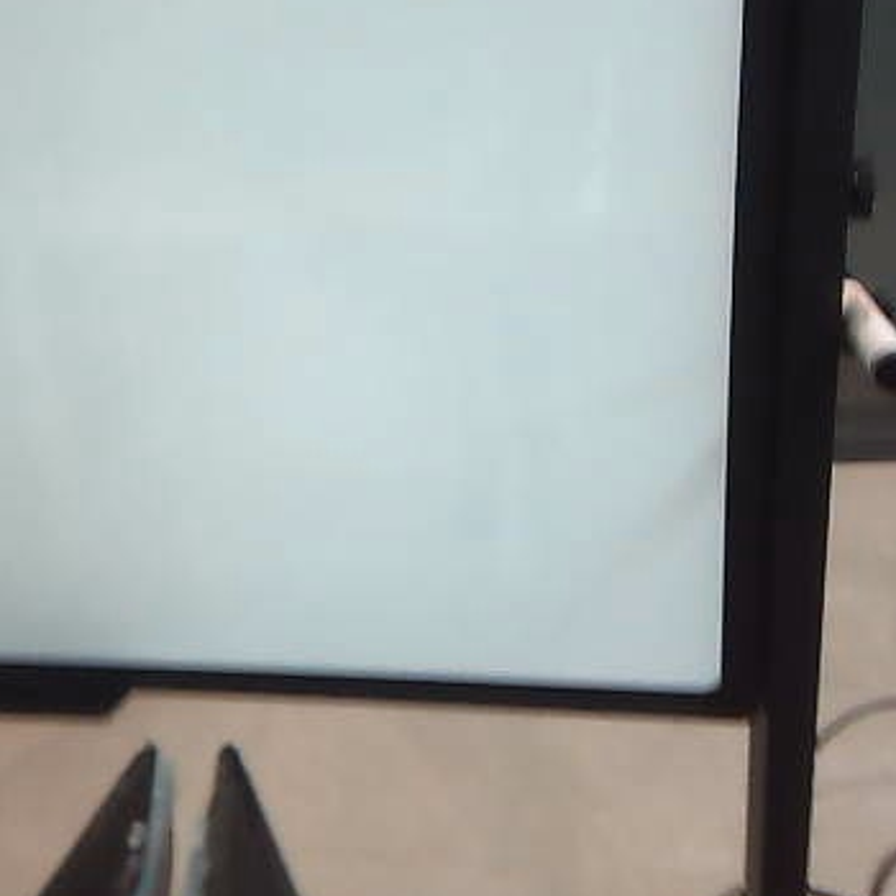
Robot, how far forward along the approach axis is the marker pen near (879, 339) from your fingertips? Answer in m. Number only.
0.29
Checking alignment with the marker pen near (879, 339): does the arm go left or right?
right
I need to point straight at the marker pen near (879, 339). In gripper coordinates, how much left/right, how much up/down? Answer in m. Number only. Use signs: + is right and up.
(0.21, -0.14)
